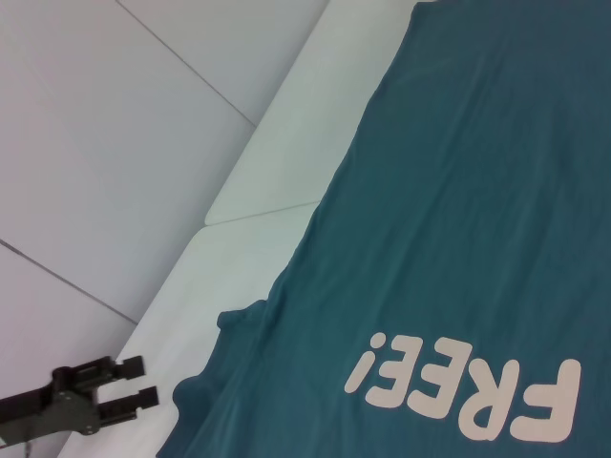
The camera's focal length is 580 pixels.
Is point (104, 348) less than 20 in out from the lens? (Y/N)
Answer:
N
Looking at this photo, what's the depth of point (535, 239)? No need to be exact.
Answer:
about 15 in
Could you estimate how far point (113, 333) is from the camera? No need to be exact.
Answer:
about 35 in
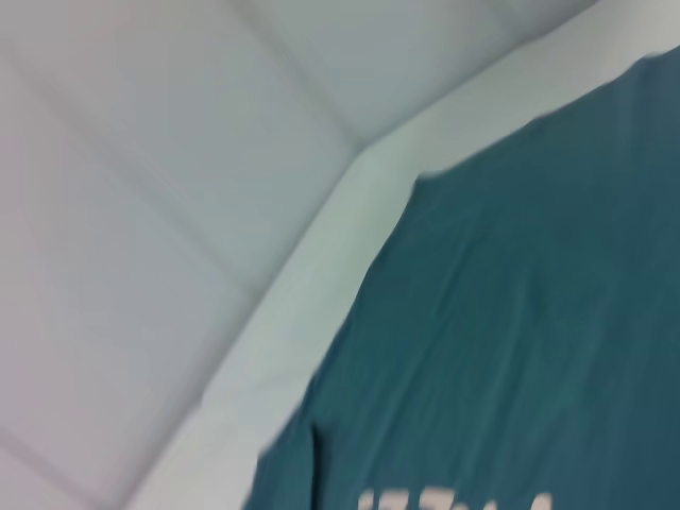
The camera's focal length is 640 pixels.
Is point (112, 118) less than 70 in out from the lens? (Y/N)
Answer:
Y
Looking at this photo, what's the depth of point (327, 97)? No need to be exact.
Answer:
about 49 in
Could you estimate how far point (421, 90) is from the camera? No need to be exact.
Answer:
about 45 in
